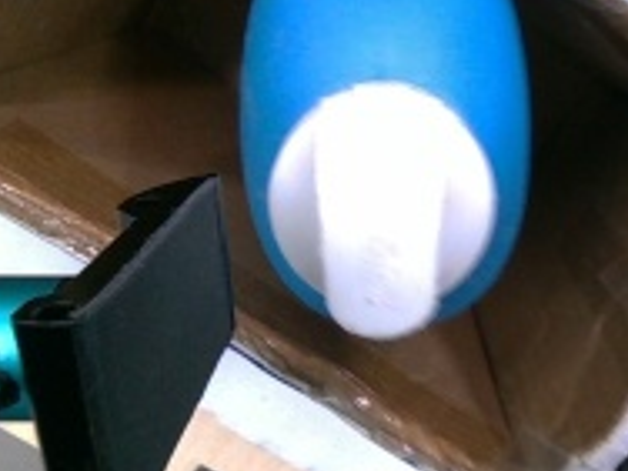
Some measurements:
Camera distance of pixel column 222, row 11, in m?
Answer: It's roughly 0.282 m from the lens.
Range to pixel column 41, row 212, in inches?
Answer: Around 5.5 in.
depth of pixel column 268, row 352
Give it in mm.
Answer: Its depth is about 157 mm.
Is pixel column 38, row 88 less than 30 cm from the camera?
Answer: yes
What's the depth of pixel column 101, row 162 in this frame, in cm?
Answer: Around 17.1 cm.
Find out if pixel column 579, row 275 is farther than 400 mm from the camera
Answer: no
